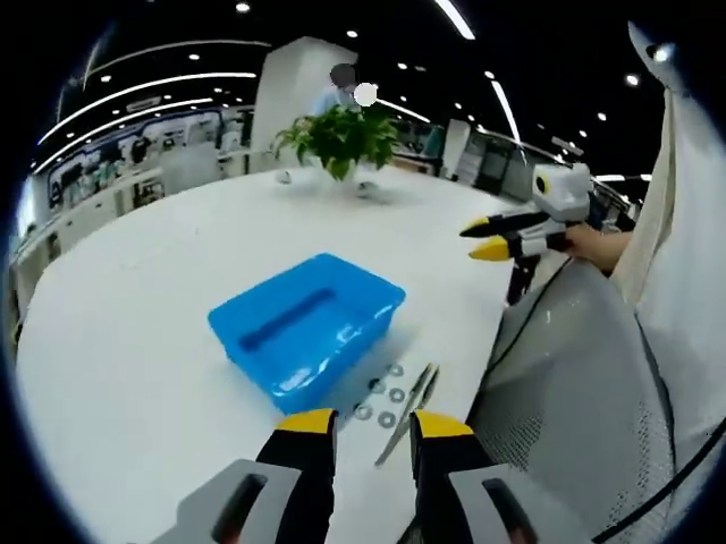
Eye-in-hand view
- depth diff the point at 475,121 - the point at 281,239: 326.8cm
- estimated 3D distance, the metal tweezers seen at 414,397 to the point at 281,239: 36.3cm
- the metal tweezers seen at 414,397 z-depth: 21.1cm
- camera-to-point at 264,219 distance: 49.7cm
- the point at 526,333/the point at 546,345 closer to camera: the point at 546,345
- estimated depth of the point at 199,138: 208.6cm
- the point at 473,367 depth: 25.0cm
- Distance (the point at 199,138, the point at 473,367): 388.3cm
